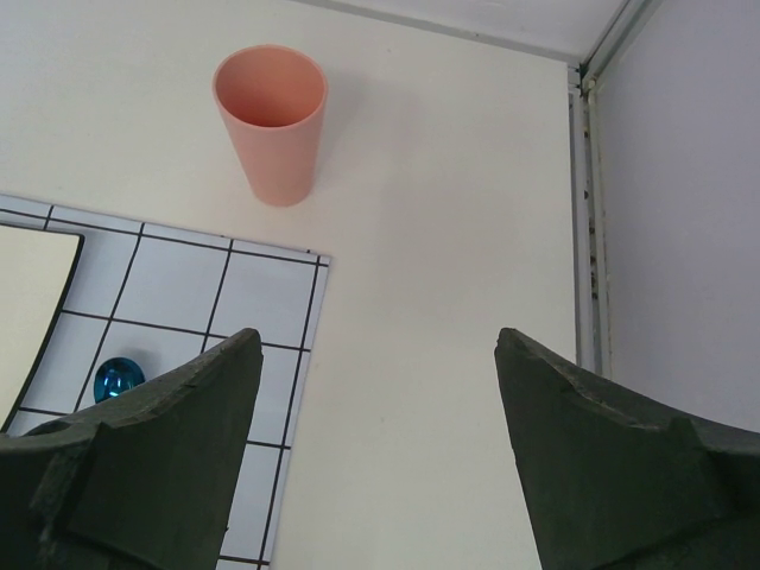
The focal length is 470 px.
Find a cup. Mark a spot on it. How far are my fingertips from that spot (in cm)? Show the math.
Where the fingertips would meet: pixel (377, 337), depth ~ 14.9 cm
Cup: pixel (270, 88), depth ~ 40.1 cm
Ahead = object depth - fingertip depth = 40.1 - 14.9 = 25.2 cm
Right of the fingertips ~ -9.7 cm
Down from the fingertips ~ -18.7 cm
Total distance = sqrt(ahead**2 + right**2 + down**2) = sqrt(25.2**2 + (-9.7)**2 + (-18.7)**2) = 32.8 cm
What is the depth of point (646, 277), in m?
0.479
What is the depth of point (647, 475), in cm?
6.6
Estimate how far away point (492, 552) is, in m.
0.369
